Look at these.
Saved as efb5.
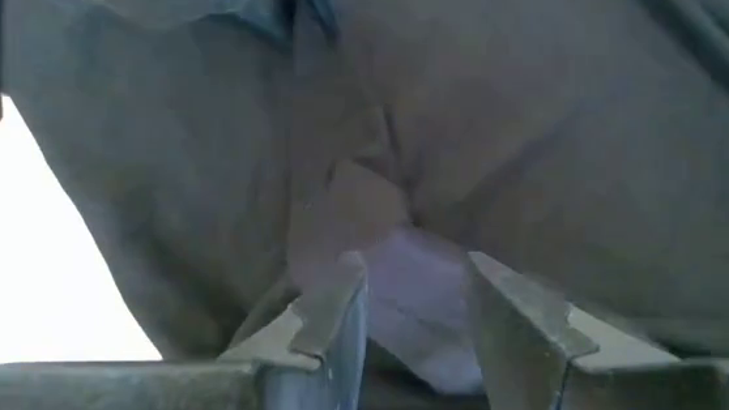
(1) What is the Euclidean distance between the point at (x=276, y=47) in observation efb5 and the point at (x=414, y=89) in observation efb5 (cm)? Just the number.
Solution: 8.5
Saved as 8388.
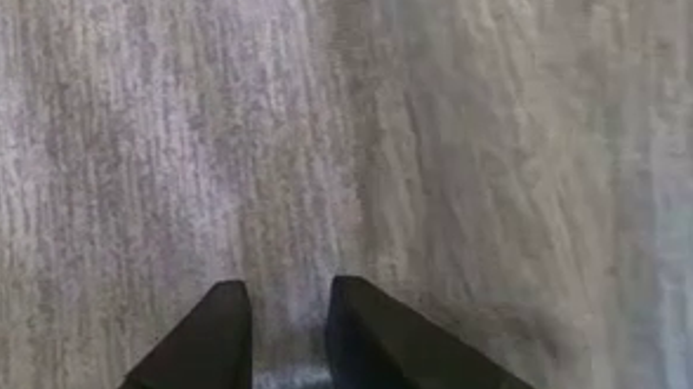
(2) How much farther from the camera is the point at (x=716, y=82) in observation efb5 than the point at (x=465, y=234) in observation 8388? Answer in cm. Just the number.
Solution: 13.7
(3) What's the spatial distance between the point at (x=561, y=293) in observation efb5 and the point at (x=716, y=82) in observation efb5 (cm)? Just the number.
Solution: 16.5
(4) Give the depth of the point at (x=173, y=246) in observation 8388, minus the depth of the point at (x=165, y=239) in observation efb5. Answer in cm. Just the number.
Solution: -11.2
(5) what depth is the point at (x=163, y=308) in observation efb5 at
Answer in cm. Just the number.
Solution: 20.3
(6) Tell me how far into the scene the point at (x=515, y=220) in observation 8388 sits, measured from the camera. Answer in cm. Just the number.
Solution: 10.7
